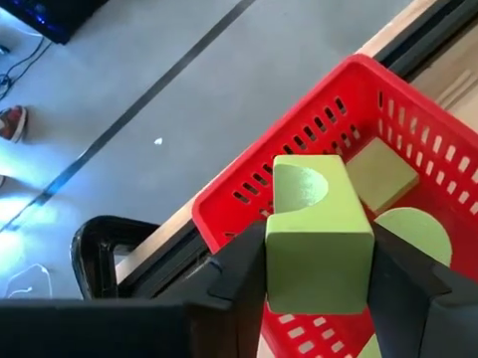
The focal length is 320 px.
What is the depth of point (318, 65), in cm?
118.2
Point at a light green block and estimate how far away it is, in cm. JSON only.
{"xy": [312, 224], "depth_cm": 8.8}
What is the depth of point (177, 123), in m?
1.363
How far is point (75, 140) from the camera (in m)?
1.602
